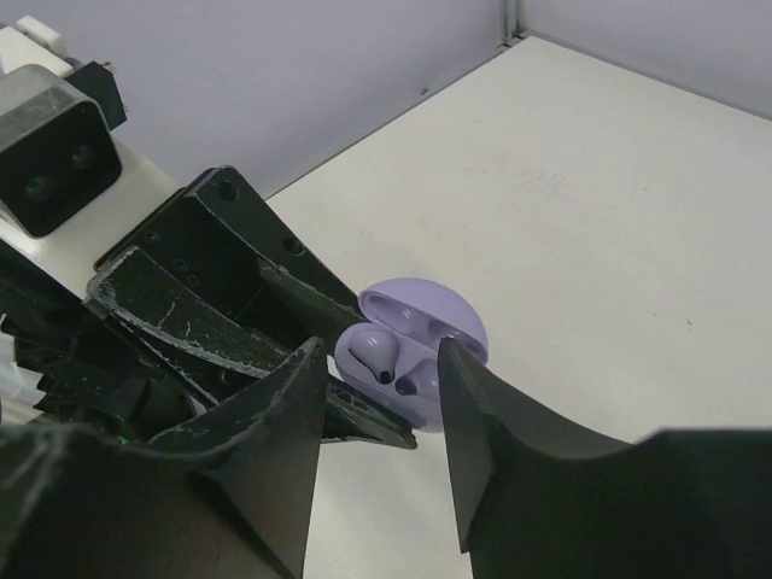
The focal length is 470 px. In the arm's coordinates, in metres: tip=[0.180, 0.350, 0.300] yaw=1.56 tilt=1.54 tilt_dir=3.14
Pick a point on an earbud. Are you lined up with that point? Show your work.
Earbud: at (374, 346)
Where the gripper would land if lowered straight down: (386, 355)
Gap right in the picture ≈ -0.004 m
Gap up in the picture ≈ 0.003 m
Picture right, in the arm's axes = (cos(yaw), sin(yaw)) = (cos(1.56), sin(1.56)) = (0.011, 1.000)
Picture up, in the arm's axes = (-sin(yaw), cos(yaw)) = (-1.000, 0.011)
Move = gap right × picture right + gap up × picture up = -0.004 × (0.011, 1.000) + 0.003 × (-1.000, 0.011) = (-0.003, -0.004) m
New position = tip + move = (0.180, 0.350) + (-0.003, -0.004) = (0.177, 0.346) m
Length of the move = √((-0.003)² + (-0.004)²) = 0.005 m
Lined up (within 0.02 m)? 0.005 < 0.02, so yes
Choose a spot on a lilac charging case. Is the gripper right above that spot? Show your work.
Lilac charging case: at (422, 310)
Where the gripper would land if lowered straight down: (386, 355)
Gap right in the picture ≈ 0.014 m
Gap up in the picture ≈ 0.009 m
Picture right, in the arm's axes = (cos(yaw), sin(yaw)) = (cos(1.56), sin(1.56)) = (0.011, 1.000)
Picture up, in the arm's axes = (-sin(yaw), cos(yaw)) = (-1.000, 0.011)
Move = gap right × picture right + gap up × picture up = 0.014 × (0.011, 1.000) + 0.009 × (-1.000, 0.011) = (-0.009, 0.014) m
New position = tip + move = (0.180, 0.350) + (-0.009, 0.014) = (0.171, 0.364) m
Length of the move = √((-0.009)² + 0.014²) = 0.017 m
Lined up (within 0.02 m)? 0.017 < 0.02, so yes
